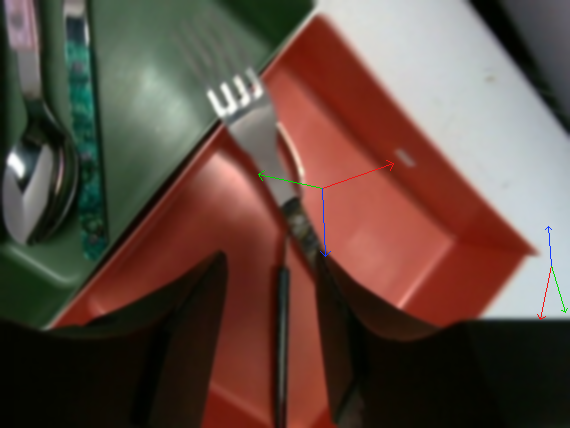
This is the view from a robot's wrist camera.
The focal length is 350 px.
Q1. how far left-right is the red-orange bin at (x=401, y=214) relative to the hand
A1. 9.0cm right

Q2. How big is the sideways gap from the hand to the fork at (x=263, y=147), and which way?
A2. 0.5cm left

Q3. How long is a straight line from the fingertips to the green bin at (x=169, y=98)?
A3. ~11.9cm

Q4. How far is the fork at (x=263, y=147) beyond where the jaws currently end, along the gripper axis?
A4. ~5.3cm

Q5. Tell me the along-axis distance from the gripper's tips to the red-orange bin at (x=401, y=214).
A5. ~8.1cm

